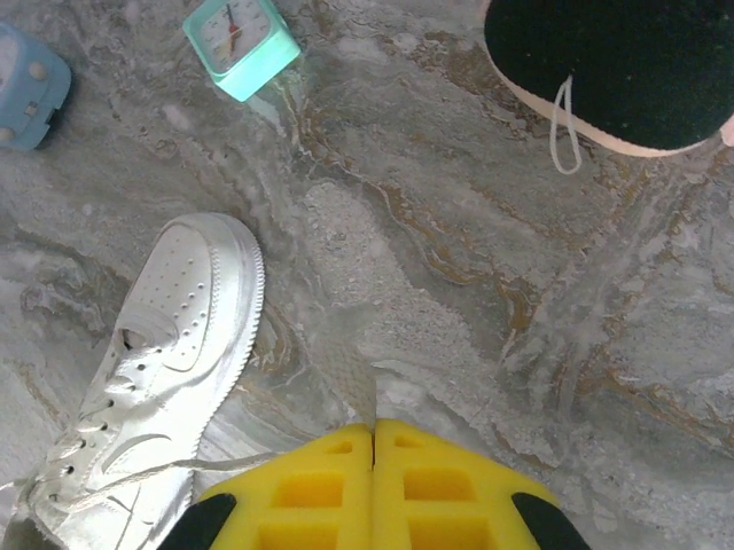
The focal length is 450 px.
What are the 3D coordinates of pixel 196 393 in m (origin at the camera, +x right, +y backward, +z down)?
(-0.107, -0.279, 0.074)

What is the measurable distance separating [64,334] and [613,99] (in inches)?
16.79

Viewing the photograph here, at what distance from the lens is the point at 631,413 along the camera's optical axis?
23.7 cm

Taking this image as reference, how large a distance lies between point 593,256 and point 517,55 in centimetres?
11.5

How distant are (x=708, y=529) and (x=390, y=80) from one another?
1.009 ft

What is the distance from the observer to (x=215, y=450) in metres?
0.32

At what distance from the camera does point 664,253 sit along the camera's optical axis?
0.24m

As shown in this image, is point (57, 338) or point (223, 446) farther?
point (57, 338)

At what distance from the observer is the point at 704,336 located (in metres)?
0.23

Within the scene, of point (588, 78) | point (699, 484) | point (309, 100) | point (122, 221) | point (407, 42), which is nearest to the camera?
point (588, 78)

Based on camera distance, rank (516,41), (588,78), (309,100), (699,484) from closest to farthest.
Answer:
(588,78)
(516,41)
(699,484)
(309,100)

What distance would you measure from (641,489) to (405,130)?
24.5 cm

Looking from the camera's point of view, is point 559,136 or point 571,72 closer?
point 571,72

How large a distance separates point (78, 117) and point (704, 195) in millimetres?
467

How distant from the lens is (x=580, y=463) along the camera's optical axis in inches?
9.57

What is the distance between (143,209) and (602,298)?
33.5 centimetres

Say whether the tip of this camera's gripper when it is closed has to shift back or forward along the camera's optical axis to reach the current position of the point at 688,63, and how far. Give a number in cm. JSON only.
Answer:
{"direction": "forward", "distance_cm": 7.5}

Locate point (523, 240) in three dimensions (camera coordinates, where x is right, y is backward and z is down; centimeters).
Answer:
(9.0, -26.0, -2.1)

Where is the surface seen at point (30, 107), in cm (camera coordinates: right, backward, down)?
(-27.4, -35.9, -13.7)

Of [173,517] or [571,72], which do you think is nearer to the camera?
[571,72]

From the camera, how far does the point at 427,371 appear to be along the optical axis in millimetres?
274

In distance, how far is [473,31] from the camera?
0.28 m

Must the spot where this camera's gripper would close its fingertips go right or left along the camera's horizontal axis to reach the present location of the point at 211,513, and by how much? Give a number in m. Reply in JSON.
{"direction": "left", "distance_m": 0.022}

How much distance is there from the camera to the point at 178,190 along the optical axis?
34.6cm

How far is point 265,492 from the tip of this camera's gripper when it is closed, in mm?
33

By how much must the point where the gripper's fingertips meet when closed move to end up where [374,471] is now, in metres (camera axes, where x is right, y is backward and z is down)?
(0.000, 0.023, -0.005)

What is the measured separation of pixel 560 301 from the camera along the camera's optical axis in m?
0.25
